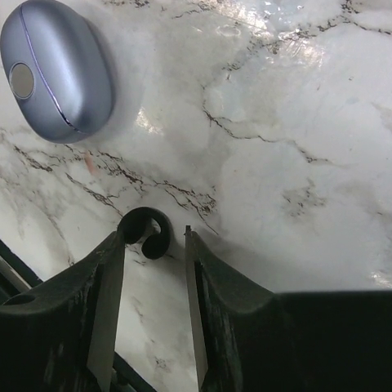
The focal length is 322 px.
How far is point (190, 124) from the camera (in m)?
0.142
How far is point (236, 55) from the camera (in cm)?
12.8
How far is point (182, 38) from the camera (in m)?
0.135
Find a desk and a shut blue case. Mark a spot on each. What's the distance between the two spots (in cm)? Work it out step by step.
Desk: at (296, 122), depth ≈ 12.5 cm
Shut blue case: at (56, 70), depth ≈ 13.4 cm
Difference in the image plane ≈ 10.0 cm
Depth difference = 13.4 - 12.5 = 0.9 cm
Straight-line distance = sqrt(difference in the image plane^2 + depth difference^2) = sqrt(10.0^2 + 0.9^2) = 10.0 cm
